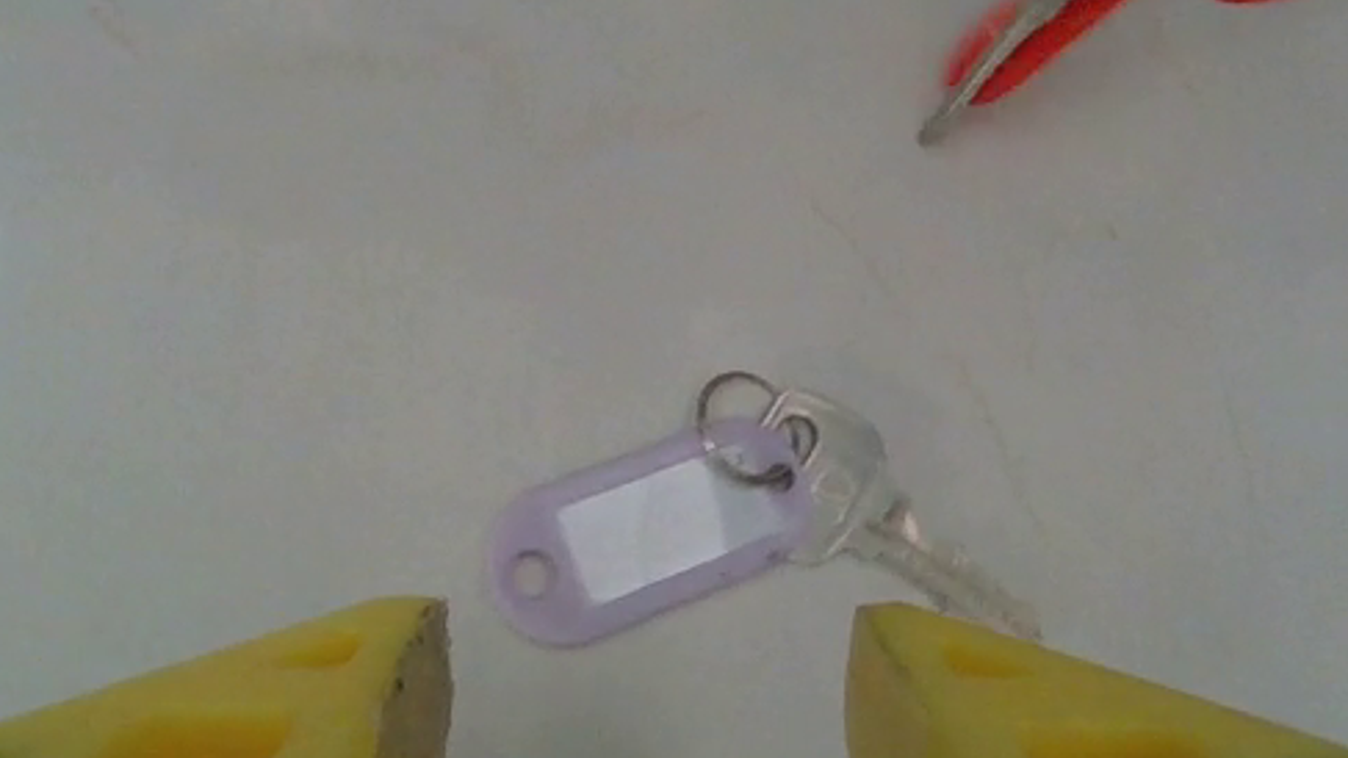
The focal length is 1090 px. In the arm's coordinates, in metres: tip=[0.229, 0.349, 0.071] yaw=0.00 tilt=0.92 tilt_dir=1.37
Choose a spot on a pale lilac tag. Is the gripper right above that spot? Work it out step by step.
Pale lilac tag: pixel (626, 540)
Spot straight below the gripper: (541, 686)
Error right in the picture ≈ 0.011 m
Error up in the picture ≈ 0.019 m
Picture right, in the arm's axes = (cos(yaw), sin(yaw)) = (cos(0.00), sin(0.00)) = (1.000, 0.000)
Picture up, in the arm's axes = (-sin(yaw), cos(yaw)) = (0.000, 1.000)
Move = error right × picture right + error up × picture up = 0.011 × (1.000, 0.000) + 0.019 × (0.000, 1.000) = (0.011, 0.019) m
Goal = tip + move = (0.229, 0.349) + (0.011, 0.019) = (0.240, 0.368) m
Length of the move = √(0.011² + 0.019²) = 0.022 m
Lined up (within 0.02 m)? 0.022 ≥ 0.02, so no
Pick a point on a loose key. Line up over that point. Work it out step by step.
Loose key: pixel (851, 499)
Spot straight below the gripper: (541, 686)
Error right in the picture ≈ 0.046 m
Error up in the picture ≈ 0.027 m
Picture right, in the arm's axes = (cos(yaw), sin(yaw)) = (cos(0.00), sin(0.00)) = (1.000, 0.000)
Picture up, in the arm's axes = (-sin(yaw), cos(yaw)) = (0.000, 1.000)
Move = error right × picture right + error up × picture up = 0.046 × (1.000, 0.000) + 0.027 × (0.000, 1.000) = (0.046, 0.027) m
Goal = tip + move = (0.229, 0.349) + (0.046, 0.027) = (0.275, 0.376) m
Length of the move = √(0.046² + 0.027²) = 0.053 m
Already lined up (within 0.02 m)? 0.053 ≥ 0.02, so no
